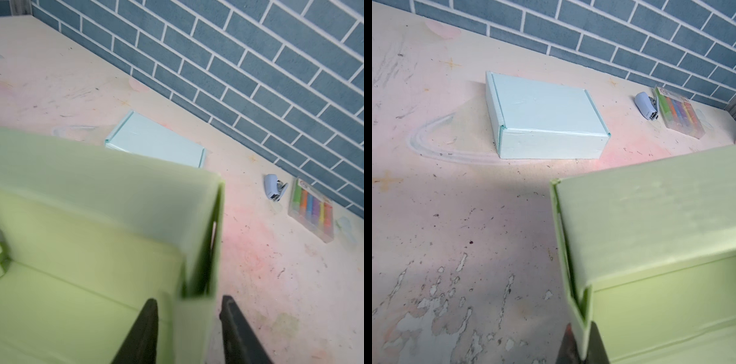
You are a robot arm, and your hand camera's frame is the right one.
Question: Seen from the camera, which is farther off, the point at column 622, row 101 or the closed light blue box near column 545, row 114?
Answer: The point at column 622, row 101

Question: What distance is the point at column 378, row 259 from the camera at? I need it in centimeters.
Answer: 19.4 centimeters

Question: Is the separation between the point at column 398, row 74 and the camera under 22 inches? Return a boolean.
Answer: True

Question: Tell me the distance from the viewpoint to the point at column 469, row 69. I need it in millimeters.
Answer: 388 millimeters

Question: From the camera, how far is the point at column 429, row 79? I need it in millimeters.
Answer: 347 millimeters

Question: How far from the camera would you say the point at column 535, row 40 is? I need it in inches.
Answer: 20.6 inches

